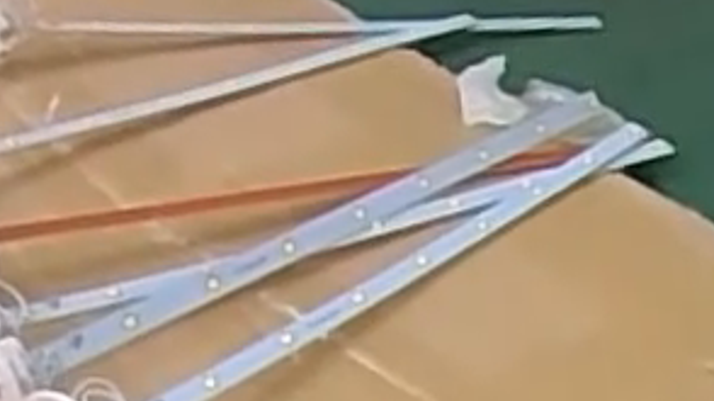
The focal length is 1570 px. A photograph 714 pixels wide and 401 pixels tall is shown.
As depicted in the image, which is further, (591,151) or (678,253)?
(591,151)

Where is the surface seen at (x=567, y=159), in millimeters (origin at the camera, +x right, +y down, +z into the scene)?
(81, -16, 602)

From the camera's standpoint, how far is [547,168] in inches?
23.49

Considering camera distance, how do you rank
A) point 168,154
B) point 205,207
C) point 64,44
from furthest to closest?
1. point 64,44
2. point 168,154
3. point 205,207

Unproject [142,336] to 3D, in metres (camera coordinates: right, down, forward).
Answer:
(-0.068, 0.043, 0.500)

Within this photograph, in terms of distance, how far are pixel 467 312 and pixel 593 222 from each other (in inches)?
2.91

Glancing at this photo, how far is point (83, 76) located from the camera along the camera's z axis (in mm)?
684

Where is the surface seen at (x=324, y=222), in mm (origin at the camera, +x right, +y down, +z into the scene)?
(-11, 8, 551)

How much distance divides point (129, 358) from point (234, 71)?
218 millimetres

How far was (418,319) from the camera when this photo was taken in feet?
1.705

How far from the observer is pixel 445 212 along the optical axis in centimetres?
56.8

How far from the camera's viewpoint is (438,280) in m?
0.539

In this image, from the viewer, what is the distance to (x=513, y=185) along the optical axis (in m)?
0.587

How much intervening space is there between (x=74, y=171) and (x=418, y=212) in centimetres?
14.0

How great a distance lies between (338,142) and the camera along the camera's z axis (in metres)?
0.637

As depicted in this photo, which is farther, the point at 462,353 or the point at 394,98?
the point at 394,98

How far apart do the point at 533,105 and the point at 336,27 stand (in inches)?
4.86

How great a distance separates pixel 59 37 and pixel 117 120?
0.075 meters

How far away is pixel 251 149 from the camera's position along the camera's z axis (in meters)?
0.631

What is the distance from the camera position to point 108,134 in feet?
2.041

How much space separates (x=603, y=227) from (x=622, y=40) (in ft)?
0.716

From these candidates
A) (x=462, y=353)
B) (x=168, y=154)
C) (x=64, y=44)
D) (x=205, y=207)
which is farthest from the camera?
(x=64, y=44)
